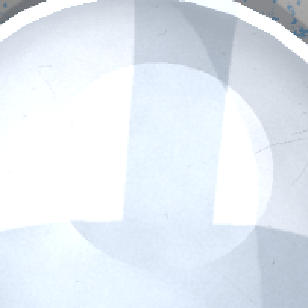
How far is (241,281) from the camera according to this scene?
0.891 ft

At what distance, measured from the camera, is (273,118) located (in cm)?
25.7

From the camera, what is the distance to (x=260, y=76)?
0.816ft

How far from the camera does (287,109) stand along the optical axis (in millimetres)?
251

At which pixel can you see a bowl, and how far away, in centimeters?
(149, 202), 27.3 centimeters

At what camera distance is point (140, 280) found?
279 millimetres
